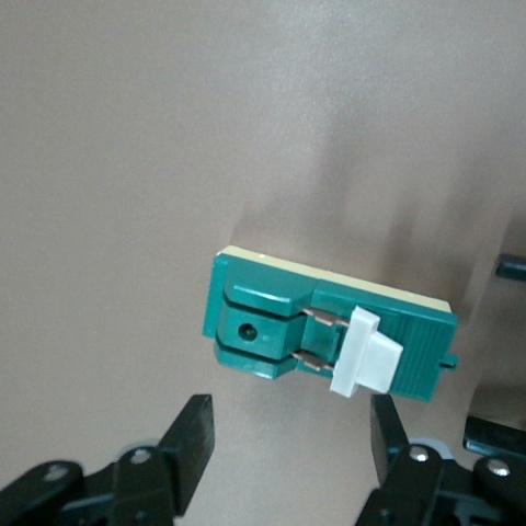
What would you say the width of the dark-green load switch at (x=283, y=317) is?
~48 mm
Estimate depth: the dark-green load switch at (x=283, y=317).
~181 mm
The dark-green load switch at (x=283, y=317), length end to end?
~119 mm
